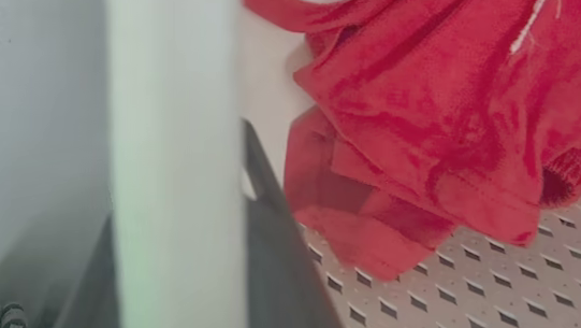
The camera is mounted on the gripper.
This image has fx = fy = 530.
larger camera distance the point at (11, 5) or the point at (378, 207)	The point at (11, 5)
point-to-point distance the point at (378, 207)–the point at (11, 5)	31.3 centimetres
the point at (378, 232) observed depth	23.8 centimetres
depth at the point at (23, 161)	41.4 centimetres
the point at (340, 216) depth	24.0 centimetres
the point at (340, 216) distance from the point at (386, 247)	2.2 centimetres
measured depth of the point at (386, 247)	23.8 centimetres
